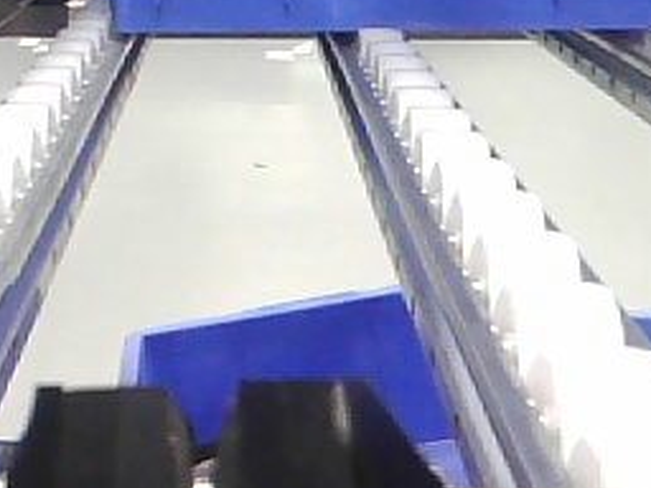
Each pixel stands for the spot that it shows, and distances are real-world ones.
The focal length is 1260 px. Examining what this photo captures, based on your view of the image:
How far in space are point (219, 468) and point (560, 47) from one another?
0.681 m

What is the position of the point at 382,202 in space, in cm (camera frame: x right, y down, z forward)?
(2.3, -1.7, 52.4)

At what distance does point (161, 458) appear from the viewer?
0.100 m

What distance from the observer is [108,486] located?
0.096 metres

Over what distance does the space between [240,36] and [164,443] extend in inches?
22.88

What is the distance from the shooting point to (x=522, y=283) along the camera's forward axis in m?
0.328

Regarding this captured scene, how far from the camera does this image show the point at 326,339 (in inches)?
40.27

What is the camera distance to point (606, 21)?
2.188 ft

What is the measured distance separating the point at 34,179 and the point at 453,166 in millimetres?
154

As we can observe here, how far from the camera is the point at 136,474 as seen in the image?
97 mm

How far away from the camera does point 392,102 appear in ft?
1.935

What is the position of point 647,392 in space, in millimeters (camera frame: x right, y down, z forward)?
(63, 29, 264)

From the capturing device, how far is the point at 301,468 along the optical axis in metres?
0.098

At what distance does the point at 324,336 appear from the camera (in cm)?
102.2

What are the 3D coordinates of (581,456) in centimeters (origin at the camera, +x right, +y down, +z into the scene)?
(4.8, 4.0, 25.5)

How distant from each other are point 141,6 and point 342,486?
1.978ft
